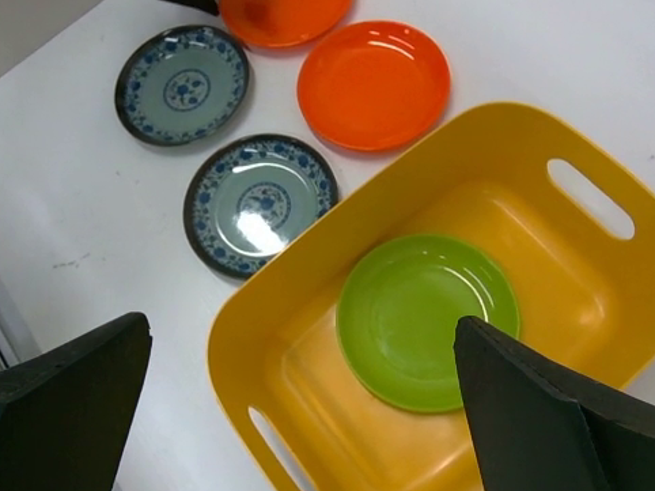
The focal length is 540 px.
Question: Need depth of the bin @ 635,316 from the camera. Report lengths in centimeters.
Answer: 40.0

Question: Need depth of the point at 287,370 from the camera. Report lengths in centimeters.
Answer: 46.4

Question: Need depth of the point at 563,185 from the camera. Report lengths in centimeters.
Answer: 48.5

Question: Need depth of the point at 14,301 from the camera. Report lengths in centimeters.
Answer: 52.7

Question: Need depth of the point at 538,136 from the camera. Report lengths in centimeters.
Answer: 40.5

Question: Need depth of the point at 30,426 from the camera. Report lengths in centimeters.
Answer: 8.8

